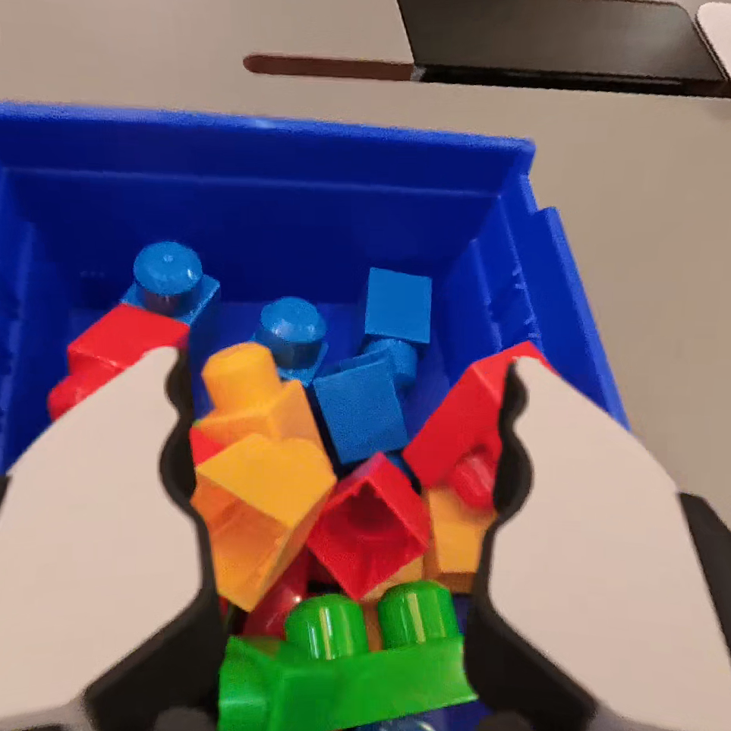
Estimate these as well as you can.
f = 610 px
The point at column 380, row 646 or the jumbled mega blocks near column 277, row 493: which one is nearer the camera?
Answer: The jumbled mega blocks near column 277, row 493.
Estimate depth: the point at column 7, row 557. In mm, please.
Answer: 74 mm.
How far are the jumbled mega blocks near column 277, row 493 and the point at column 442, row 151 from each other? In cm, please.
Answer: 15.4 cm.
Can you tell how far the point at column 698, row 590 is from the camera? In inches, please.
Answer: 2.9 in.
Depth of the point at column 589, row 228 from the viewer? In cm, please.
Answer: 39.1 cm.
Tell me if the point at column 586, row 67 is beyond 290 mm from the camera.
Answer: Yep.
